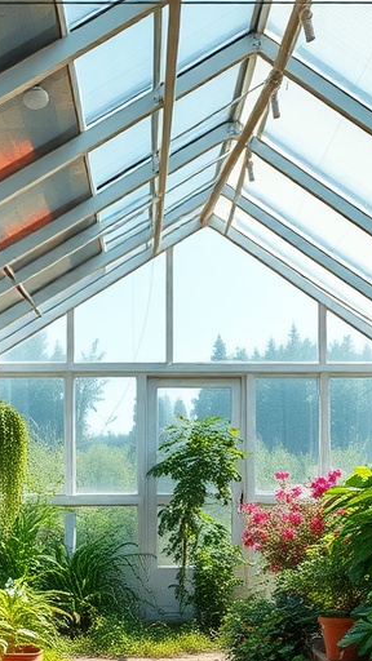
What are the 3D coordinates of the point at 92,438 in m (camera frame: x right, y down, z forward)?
(-0.87, 1.00, 9.98)

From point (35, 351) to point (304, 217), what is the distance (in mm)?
2934

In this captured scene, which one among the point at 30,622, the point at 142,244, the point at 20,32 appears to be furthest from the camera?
the point at 142,244

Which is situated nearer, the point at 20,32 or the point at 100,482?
the point at 20,32

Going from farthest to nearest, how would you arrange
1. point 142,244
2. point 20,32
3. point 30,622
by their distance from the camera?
point 142,244 → point 30,622 → point 20,32

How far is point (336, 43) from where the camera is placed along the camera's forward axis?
228 inches

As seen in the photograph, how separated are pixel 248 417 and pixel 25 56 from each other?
614 cm

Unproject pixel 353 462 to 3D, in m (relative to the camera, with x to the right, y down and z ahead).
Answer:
(1.57, 1.24, 10.08)

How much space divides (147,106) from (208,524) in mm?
4721

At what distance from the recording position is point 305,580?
612 centimetres

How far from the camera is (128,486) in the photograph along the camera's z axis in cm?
994

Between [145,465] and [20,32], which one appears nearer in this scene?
[20,32]

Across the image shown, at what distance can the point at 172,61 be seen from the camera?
5212 mm

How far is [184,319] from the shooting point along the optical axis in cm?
1021

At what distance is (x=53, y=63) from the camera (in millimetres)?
4407

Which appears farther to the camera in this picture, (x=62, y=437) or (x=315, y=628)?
(x=62, y=437)

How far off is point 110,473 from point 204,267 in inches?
83.0

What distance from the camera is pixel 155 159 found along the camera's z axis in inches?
278

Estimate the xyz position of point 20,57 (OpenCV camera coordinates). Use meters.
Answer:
(-0.66, -1.07, 4.38)

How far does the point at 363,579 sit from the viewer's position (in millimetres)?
5273

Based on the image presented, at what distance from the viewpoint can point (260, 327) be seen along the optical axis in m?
10.2

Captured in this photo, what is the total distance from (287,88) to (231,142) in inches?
58.7

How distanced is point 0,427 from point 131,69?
311cm
